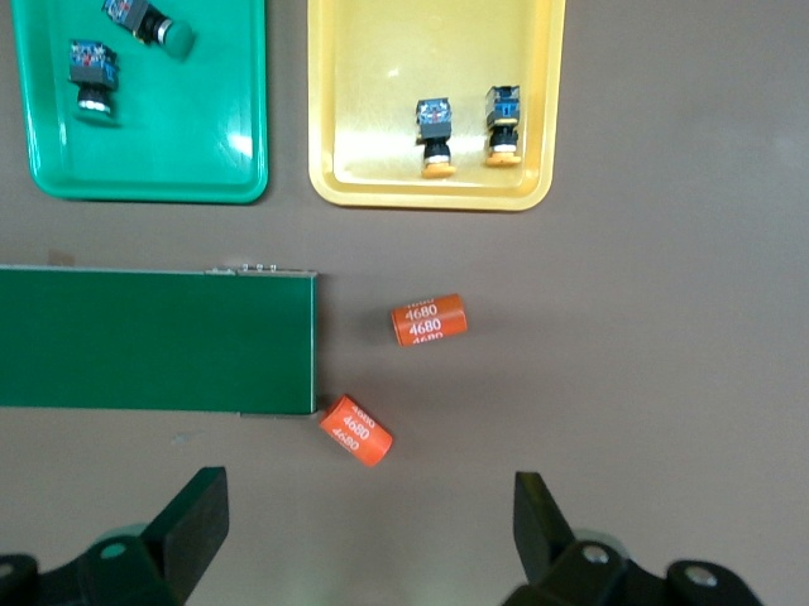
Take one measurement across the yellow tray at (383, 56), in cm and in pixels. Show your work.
Actual span ≈ 26.5 cm
Opposite edges: (309, 105), (556, 105)
Apparent span = 556 - 309 = 247 px
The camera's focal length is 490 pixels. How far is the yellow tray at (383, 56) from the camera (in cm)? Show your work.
Distance = focal length × actual span / apparent span = 490 × 26.5 / 247 = 52.6 cm
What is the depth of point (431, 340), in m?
0.59
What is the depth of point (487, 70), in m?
0.54
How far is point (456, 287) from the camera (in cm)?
58.2
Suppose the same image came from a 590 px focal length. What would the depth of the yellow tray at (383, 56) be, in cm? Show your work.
Distance = focal length × actual span / apparent span = 590 × 26.5 / 247 = 63.3 cm
